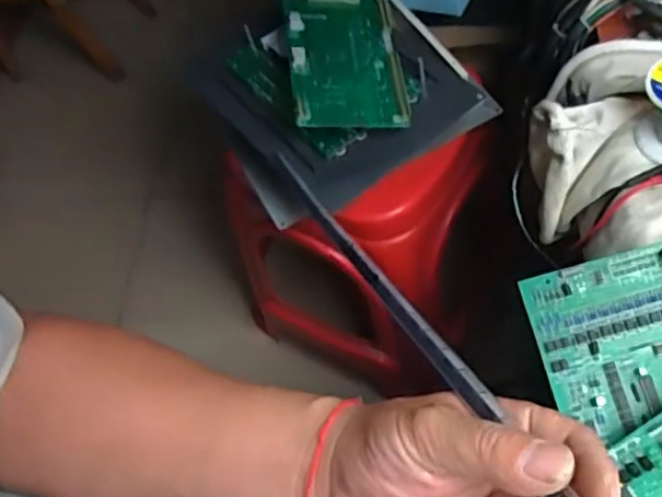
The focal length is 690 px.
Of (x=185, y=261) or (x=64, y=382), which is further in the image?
(x=185, y=261)

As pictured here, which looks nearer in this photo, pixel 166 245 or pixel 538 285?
pixel 538 285

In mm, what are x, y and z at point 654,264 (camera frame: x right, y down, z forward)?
(214, 11, 436)

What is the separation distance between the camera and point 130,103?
1.560 metres

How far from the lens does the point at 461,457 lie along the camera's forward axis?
0.274 meters

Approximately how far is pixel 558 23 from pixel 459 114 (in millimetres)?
147

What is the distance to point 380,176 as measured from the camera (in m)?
0.752

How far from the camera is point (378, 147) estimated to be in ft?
2.482

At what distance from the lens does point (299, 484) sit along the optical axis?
0.338 metres

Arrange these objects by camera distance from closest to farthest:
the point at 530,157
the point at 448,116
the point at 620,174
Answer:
the point at 620,174
the point at 530,157
the point at 448,116

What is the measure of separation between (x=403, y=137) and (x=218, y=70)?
0.233 m

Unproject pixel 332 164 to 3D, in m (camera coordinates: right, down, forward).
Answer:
(0.002, -0.090, 0.742)

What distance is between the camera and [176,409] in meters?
0.367

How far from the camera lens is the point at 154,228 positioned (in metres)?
1.417

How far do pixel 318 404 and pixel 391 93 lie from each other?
0.448m

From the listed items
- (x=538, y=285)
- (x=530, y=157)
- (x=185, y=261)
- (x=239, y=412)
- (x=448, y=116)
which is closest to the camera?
(x=239, y=412)

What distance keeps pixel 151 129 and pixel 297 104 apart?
94.9cm

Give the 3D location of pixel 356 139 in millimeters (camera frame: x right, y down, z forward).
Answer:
(28, -118, 744)

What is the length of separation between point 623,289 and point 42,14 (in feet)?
4.736

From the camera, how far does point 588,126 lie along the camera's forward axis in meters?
0.534

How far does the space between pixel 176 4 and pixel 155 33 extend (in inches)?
3.24

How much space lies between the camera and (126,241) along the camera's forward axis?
1.433 meters

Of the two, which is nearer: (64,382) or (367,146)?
(64,382)
